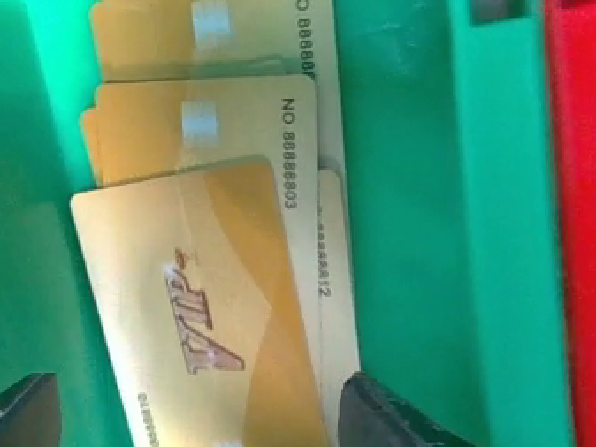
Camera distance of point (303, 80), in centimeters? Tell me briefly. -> Point (303, 80) appears at a camera distance of 18 cm.
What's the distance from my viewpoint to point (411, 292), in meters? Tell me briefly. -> The range from the camera to point (411, 292) is 0.18 m.
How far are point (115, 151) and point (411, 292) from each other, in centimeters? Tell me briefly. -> Straight-line distance, point (115, 151) to point (411, 292): 8 cm.
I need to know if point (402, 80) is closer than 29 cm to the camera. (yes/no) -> Yes.
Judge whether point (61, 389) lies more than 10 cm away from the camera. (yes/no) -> Yes.
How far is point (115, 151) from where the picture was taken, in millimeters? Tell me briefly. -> The distance between the lens and point (115, 151) is 189 mm.
